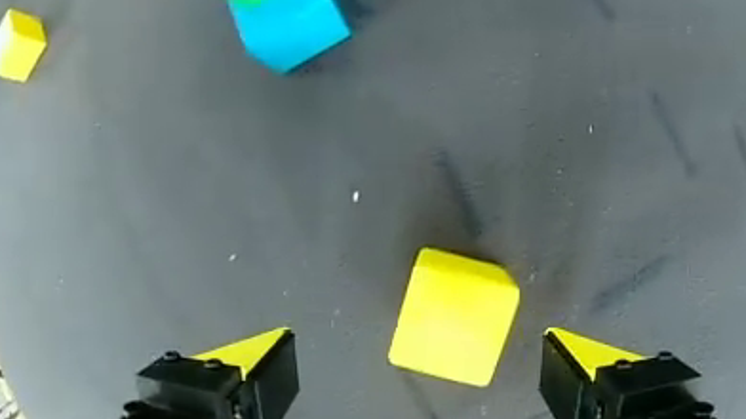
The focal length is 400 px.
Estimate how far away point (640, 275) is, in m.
0.133
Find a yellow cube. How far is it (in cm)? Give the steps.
Position in the image: (461, 301)
Endpoints: (404, 303), (507, 333)
Size in pixels = sqrt((507 - 404)^2 + (333 - 303)^2) = 107 px
Real size: about 2.9 cm
Depth = focal length * real size / size in pixels = 400 * 2.9 / 107 = 10.8 cm
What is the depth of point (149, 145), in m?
0.141
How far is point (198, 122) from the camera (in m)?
0.140
